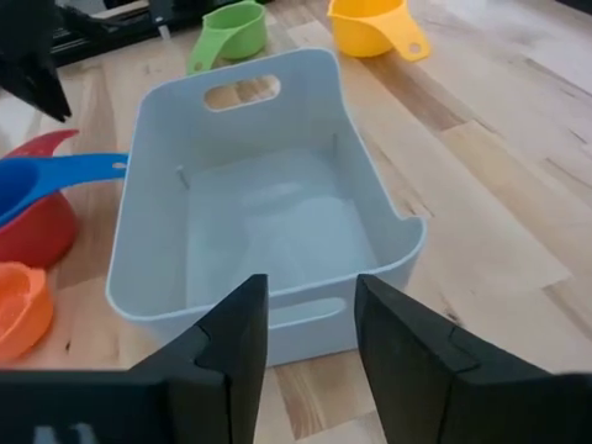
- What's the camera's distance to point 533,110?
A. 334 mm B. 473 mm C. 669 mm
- A. 334 mm
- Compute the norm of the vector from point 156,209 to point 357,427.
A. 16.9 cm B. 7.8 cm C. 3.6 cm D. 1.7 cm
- A. 16.9 cm
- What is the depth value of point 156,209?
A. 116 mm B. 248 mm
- B. 248 mm
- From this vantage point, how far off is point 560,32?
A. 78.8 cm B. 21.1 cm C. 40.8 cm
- C. 40.8 cm
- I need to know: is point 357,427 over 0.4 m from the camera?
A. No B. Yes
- A. No
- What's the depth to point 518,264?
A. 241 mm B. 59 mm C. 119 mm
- A. 241 mm
